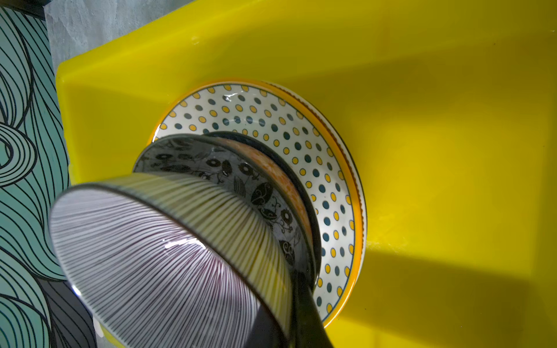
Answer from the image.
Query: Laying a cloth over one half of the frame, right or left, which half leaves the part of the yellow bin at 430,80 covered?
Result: Right
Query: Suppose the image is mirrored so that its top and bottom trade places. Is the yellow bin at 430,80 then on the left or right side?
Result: Right
